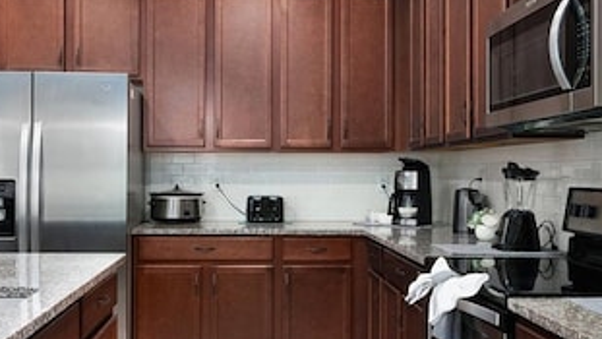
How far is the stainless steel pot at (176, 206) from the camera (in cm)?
414.8
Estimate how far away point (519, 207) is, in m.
2.918
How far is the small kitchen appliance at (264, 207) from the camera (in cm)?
443.4
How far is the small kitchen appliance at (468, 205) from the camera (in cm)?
364.1
